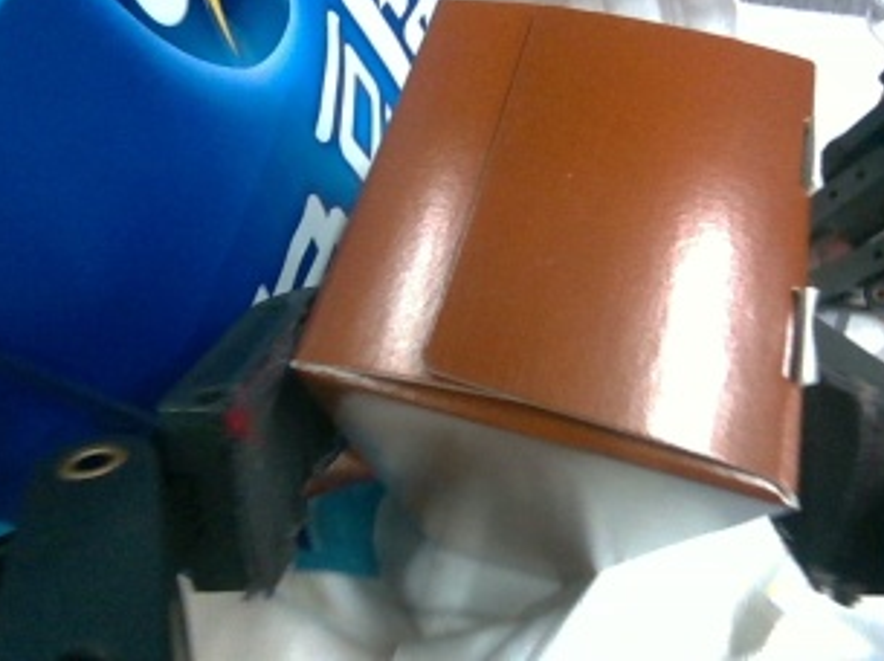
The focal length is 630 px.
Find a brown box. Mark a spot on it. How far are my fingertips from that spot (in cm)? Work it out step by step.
Where the fingertips would meet: at (520, 324), depth ≈ 11.2 cm
Brown box: at (546, 343), depth ≈ 6.9 cm
Forward = object depth - fingertip depth = 6.9 - 11.2 = -4.3 cm
Right of the fingertips ≈ -0.1 cm
Down from the fingertips ≈ 0.1 cm
Straight-line distance = sqrt(forward^2 + right^2 + down^2) = sqrt((-4.3)^2 + (-0.1)^2 + 0.1^2) = 4.3 cm
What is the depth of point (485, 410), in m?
0.068
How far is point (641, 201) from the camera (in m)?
0.074
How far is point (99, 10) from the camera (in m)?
0.067
